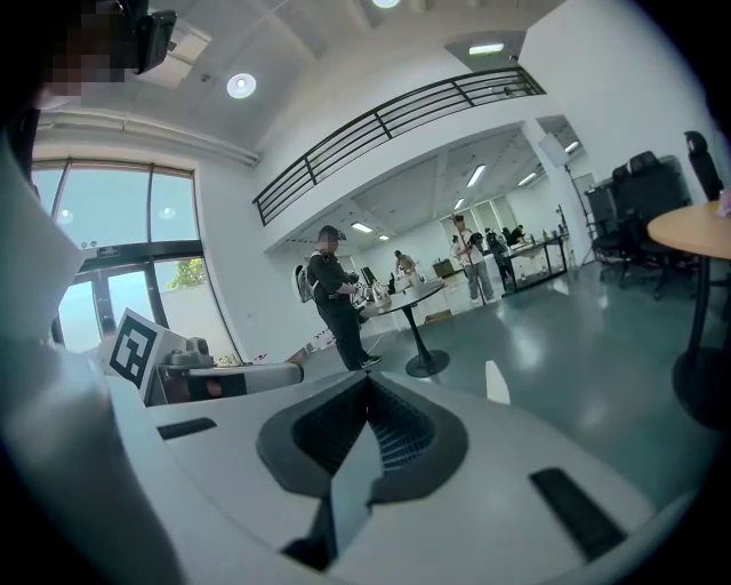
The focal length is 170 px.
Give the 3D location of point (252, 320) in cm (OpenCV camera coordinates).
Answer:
(-200.7, 52.2, 268.7)

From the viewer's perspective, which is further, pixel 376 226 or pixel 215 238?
pixel 376 226

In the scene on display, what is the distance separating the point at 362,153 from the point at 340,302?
2.441 metres

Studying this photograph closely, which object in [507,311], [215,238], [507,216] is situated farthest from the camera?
[507,216]

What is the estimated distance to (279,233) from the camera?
3020mm

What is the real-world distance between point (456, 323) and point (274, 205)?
3925mm

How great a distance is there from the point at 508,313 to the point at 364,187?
2613mm

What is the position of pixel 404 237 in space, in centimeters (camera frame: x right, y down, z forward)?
(151.6, -218.4, 678.2)

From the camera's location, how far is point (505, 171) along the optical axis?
348.7 cm

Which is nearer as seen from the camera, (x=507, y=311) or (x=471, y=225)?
(x=507, y=311)

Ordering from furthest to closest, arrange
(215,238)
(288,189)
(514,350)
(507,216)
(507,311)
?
1. (507,216)
2. (288,189)
3. (215,238)
4. (507,311)
5. (514,350)

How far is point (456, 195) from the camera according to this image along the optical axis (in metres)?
4.625

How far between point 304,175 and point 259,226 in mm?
1486

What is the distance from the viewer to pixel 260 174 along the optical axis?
3.170 metres

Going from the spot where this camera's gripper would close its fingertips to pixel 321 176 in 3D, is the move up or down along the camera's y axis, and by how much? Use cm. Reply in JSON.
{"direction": "up", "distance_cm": 207.1}

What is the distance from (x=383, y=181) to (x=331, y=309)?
100.29 inches

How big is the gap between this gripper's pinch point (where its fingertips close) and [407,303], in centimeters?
111.2

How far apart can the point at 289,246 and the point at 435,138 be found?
3745 millimetres

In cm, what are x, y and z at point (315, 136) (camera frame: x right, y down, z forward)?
(-98.3, -292.9, 256.6)

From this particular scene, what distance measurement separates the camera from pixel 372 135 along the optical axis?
226.6 centimetres

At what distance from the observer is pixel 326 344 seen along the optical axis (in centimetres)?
382.0

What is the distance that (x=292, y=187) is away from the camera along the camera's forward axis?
2914mm

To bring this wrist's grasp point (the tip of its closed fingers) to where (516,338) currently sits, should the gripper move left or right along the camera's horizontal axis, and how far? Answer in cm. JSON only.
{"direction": "right", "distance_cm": 130.6}

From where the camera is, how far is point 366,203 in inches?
140.39

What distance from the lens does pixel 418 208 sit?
4896mm

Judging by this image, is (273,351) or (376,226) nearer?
(273,351)

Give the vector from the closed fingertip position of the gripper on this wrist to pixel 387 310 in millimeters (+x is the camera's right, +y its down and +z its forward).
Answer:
(155, 90, 1151)
